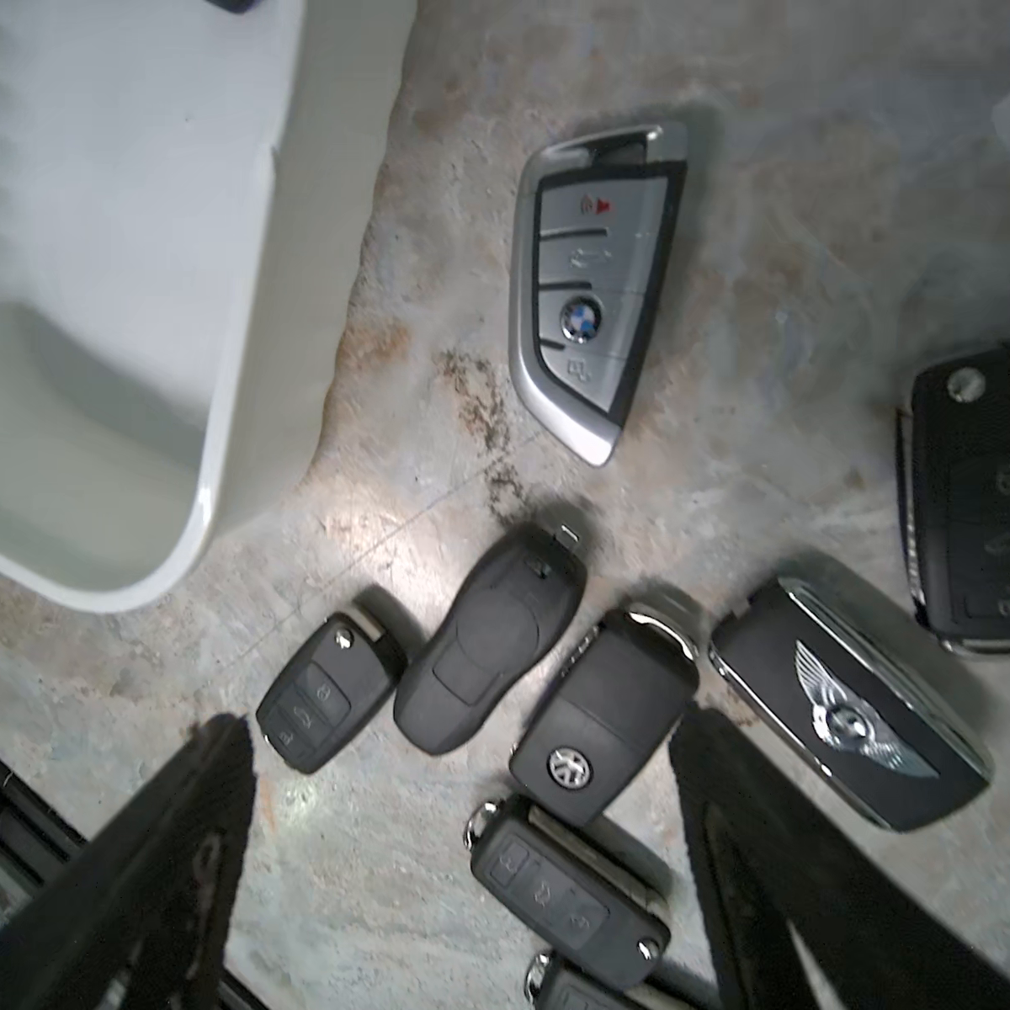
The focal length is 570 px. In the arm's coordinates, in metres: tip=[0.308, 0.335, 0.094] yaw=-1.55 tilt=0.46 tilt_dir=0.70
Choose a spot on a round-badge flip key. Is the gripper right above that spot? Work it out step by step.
Round-badge flip key: pixel (595, 726)
Spot straight below the gripper: (524, 668)
Error right in the picture ≈ 0.020 m
Error up in the picture ≈ -0.015 m
Picture right, in the arm's axes = (cos(yaw), sin(yaw)) = (cos(-1.55), sin(-1.55)) = (0.021, -1.000)
Picture up, in the arm's axes = (-sin(yaw), cos(yaw)) = (1.000, 0.021)
Move = error right × picture right + error up × picture up = 0.020 × (0.021, -1.000) + (-0.015) × (1.000, 0.021) = (-0.015, -0.020) m
Goal = tip + move = (0.308, 0.335) + (-0.015, -0.020) = (0.293, 0.315) m
Distance to move = √((-0.015)² + (-0.020)²) = 0.025 m
Lined up (within 0.02 m)? 0.025 ≥ 0.02, so no
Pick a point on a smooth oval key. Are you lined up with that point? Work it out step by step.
Smooth oval key: pixel (487, 651)
Spot straight below the gripper: (524, 668)
Error right in the picture ≈ -0.011 m
Error up in the picture ≈ 0.003 m
Picture right, in the arm's axes = (cos(yaw), sin(yaw)) = (cos(-1.55), sin(-1.55)) = (0.021, -1.000)
Picture up, in the arm's axes = (-sin(yaw), cos(yaw)) = (1.000, 0.021)
Move = error right × picture right + error up × picture up = -0.011 × (0.021, -1.000) + 0.003 × (1.000, 0.021) = (0.003, 0.011) m
Goal = tip + move = (0.308, 0.335) + (0.003, 0.011) = (0.311, 0.346) m
Distance to move = √(0.003² + 0.011²) = 0.011 m
Lined up (within 0.02 m)? 0.011 < 0.02, so yes
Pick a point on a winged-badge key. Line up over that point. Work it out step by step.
Winged-badge key: pixel (848, 707)
Spot straight below the gripper: (524, 668)
Error right in the picture ≈ 0.080 m
Error up in the picture ≈ -0.001 m
Picture right, in the arm's axes = (cos(yaw), sin(yaw)) = (cos(-1.55), sin(-1.55)) = (0.021, -1.000)
Picture up, in the arm's axes = (-sin(yaw), cos(yaw)) = (1.000, 0.021)
Move = error right × picture right + error up × picture up = 0.080 × (0.021, -1.000) + (-0.001) × (1.000, 0.021) = (0.001, -0.080) m
Goal = tip + move = (0.308, 0.335) + (0.001, -0.080) = (0.309, 0.255) m
Distance to move = √(0.001² + (-0.080)²) = 0.080 m
Lined up already (within 0.02 m)? 0.080 ≥ 0.02, so no
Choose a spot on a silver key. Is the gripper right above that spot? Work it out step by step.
Silver key: pixel (595, 289)
Spot straight below the gripper: (524, 668)
Error right in the picture ≈ 0.016 m
Error up in the picture ≈ 0.096 m
Picture right, in the arm's axes = (cos(yaw), sin(yaw)) = (cos(-1.55), sin(-1.55)) = (0.021, -1.000)
Picture up, in the arm's axes = (-sin(yaw), cos(yaw)) = (1.000, 0.021)
Move = error right × picture right + error up × picture up = 0.016 × (0.021, -1.000) + 0.096 × (1.000, 0.021) = (0.096, -0.014) m
Goal = tip + move = (0.308, 0.335) + (0.096, -0.014) = (0.404, 0.321) m
Distance to move = √(0.096² + (-0.014)²) = 0.097 m
Lined up (within 0.02 m)? 0.097 ≥ 0.02, so no
